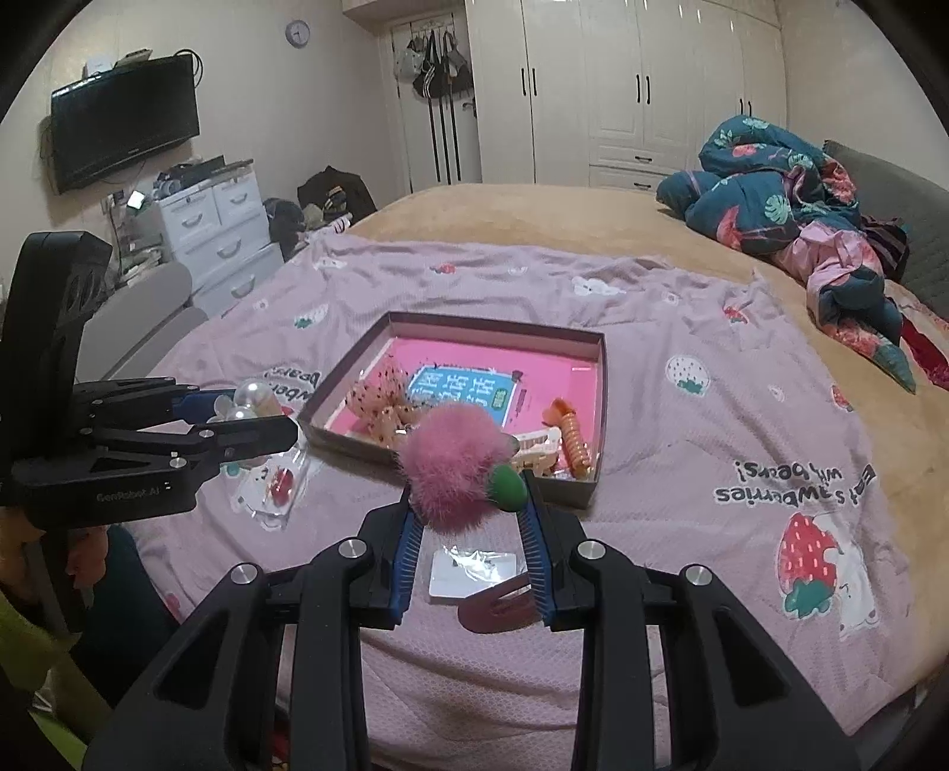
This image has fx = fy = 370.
[request] If this scene were split into depth-ordered layers for compositing, would the layer for the orange spiral seen at 561,416 sit above the layer for the pink pompom seen at 449,456?
[reply] no
[request] Suppose the orange spiral seen at 561,416 and the pink pompom seen at 449,456 were shifted, keeping their distances from the camera, so it looked straight through both. Which would be in front, the orange spiral seen at 561,416 or the pink pompom seen at 449,456?
[reply] the pink pompom
